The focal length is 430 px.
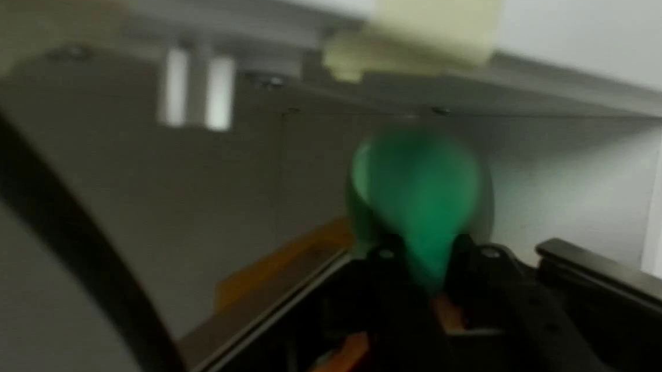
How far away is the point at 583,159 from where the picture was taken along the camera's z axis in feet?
0.49

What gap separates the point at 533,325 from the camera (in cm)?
8.7

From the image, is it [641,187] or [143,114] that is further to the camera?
[143,114]

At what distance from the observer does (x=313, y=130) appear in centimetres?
30.6

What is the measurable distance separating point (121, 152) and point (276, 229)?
0.13 metres

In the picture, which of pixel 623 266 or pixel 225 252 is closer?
pixel 623 266

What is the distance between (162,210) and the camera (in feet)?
1.02

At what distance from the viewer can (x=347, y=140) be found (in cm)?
27.2

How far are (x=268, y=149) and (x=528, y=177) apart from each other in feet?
0.72

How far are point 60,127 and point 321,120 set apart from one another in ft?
0.54

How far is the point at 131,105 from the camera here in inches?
11.44

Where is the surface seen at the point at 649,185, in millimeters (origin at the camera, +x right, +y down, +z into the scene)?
(102, 0, 134)

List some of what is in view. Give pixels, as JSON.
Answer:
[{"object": "black cable", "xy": [70, 239]}, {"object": "green plushie", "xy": [421, 183]}]

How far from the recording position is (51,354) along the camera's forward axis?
0.29 m

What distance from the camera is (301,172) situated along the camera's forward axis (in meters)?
0.32

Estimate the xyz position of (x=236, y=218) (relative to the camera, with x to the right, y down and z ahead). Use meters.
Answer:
(-0.075, 0.026, 0.341)

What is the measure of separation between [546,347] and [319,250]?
7.2 cm

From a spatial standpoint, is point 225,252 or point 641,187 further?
point 225,252
